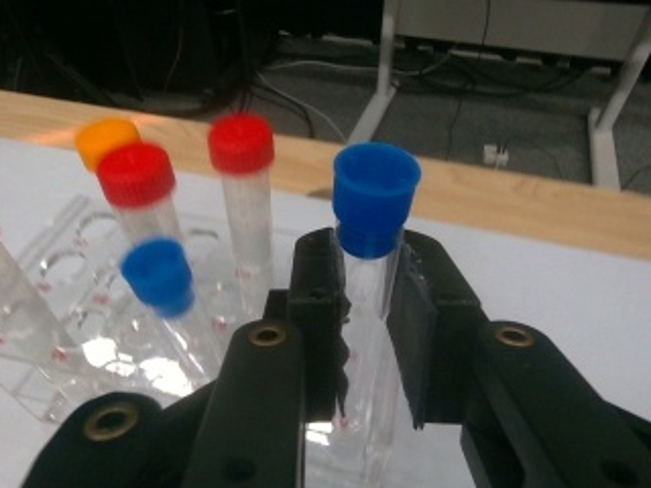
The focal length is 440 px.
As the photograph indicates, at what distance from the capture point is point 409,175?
0.232 ft

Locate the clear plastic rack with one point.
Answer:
(43,356)

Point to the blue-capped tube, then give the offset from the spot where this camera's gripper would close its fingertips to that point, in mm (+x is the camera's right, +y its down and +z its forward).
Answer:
(375, 265), offset (1, -2, -32)

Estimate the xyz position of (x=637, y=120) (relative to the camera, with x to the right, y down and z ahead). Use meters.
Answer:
(1.114, -0.440, 1.578)

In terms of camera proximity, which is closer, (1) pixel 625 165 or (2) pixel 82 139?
(2) pixel 82 139

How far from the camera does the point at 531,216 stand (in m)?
0.329

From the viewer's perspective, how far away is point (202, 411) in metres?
0.065

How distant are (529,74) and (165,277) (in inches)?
80.43

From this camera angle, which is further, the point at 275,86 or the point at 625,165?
the point at 275,86

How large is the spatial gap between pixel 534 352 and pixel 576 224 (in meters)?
0.301

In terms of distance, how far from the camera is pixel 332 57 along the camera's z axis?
195.1 centimetres

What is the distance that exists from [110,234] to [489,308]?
196 millimetres

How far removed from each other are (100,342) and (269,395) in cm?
12.0

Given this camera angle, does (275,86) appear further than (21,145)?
Yes

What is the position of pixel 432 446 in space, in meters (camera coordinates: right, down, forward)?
(0.046, 0.088, 0.191)

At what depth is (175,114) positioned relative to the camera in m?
1.542

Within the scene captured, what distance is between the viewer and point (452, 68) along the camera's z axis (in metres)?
1.861

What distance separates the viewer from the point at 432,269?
85 mm

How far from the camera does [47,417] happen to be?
201 millimetres
